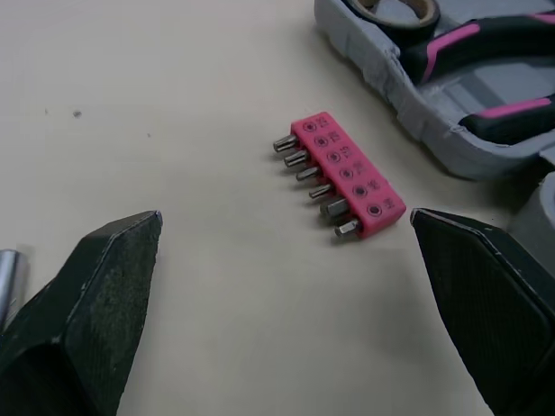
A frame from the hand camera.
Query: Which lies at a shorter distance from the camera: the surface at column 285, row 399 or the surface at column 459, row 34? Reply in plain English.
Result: The surface at column 285, row 399 is in front.
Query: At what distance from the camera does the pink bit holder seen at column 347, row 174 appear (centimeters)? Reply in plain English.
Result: It's 11.5 centimeters away.
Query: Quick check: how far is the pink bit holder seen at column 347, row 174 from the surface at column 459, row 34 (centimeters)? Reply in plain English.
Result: Around 7.1 centimeters.
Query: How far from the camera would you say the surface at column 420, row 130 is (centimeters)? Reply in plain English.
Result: Roughly 12.3 centimeters from the viewpoint.
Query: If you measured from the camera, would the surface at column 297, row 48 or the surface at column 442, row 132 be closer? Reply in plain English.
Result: the surface at column 442, row 132
